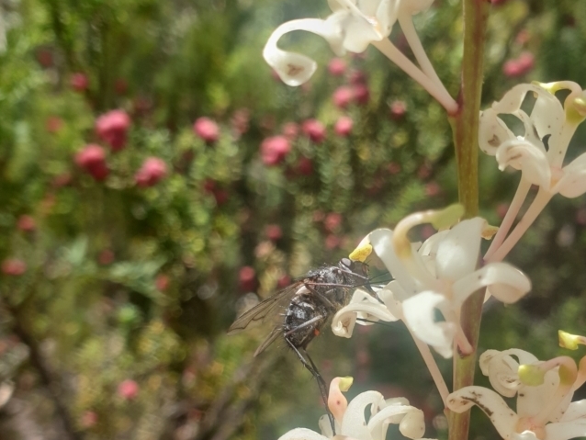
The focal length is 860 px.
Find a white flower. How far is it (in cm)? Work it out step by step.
Position in the image: (433, 279)
Endpoints: (333, 318), (510, 265)
Size in the image = √((510 - 333)² + (318 - 265)²) = 185 px
True size ≈ 1.9 cm
Depth = focal length × true size / size in the image = 860 × 1.9 / 185 = 8.8 cm
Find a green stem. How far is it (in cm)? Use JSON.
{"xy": [470, 202], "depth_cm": 9.1}
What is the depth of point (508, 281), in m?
0.083
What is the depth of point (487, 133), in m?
0.097
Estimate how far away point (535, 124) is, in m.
0.097
